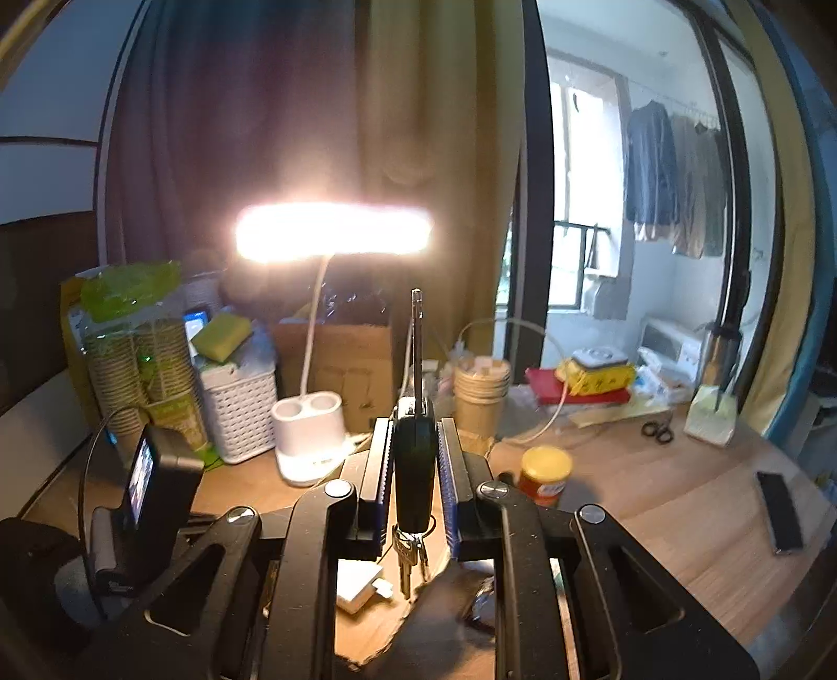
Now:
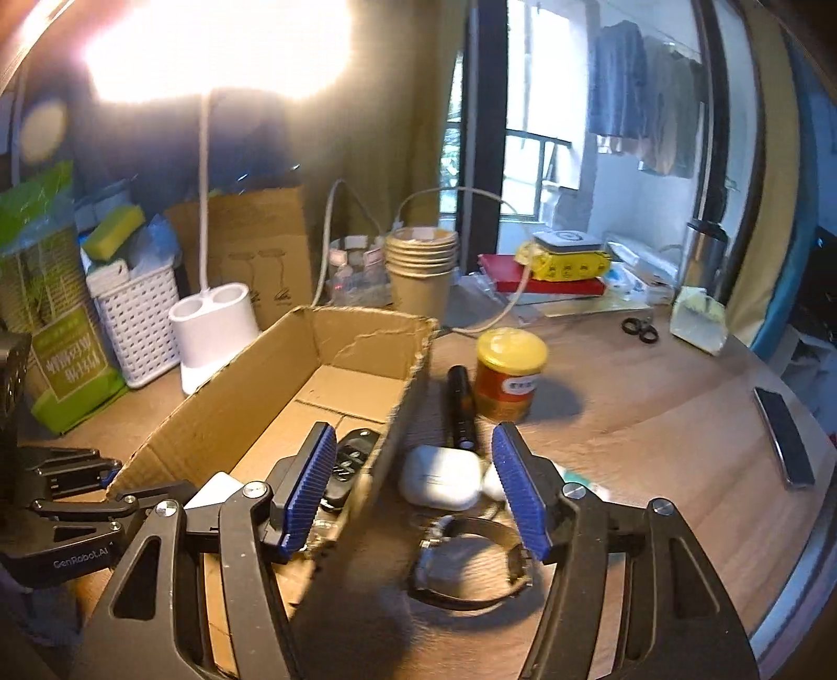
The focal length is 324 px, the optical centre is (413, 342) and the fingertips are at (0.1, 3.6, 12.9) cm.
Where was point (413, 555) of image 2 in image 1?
[468, 601]
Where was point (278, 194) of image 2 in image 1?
[370, 330]
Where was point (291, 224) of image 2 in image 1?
[379, 352]
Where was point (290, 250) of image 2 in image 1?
[376, 371]
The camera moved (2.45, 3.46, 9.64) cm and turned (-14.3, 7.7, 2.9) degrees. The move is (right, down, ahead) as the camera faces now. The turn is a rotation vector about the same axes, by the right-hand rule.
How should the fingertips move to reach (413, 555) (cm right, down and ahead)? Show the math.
In image 1: (468, 601)
Lens distortion: too large to triangulate
Depth by eye ≈ 16.3 cm
Right of the camera ≈ 0.0 cm
Down from the camera ≈ 12.8 cm
Offset = (right, down, depth) − fingertips = (0.0, 12.8, 16.3) − (0.1, 3.6, 12.9) = (-0.1, 9.2, 3.4) cm
Between the fingers? no
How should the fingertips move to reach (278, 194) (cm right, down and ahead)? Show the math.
In image 1: (370, 330)
Lens distortion: too large to triangulate
Depth by eye ≈ 25.9 cm
Right of the camera ≈ -12.6 cm
Down from the camera ≈ -13.7 cm
Offset = (right, down, depth) − fingertips = (-12.6, -13.7, 25.9) − (0.1, 3.6, 12.9) = (-12.7, -17.3, 13.0) cm
Between the fingers? no
